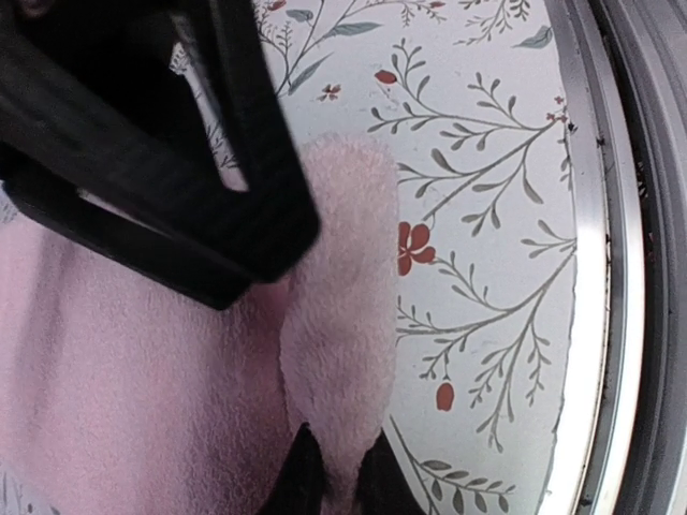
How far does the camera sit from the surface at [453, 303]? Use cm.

10.9cm.

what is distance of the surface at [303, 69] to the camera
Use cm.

16.2cm.

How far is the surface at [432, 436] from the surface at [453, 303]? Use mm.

42mm.

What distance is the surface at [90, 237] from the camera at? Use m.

0.080m.

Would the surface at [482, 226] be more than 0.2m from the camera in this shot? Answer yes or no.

No.

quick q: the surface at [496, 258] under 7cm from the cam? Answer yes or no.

No.

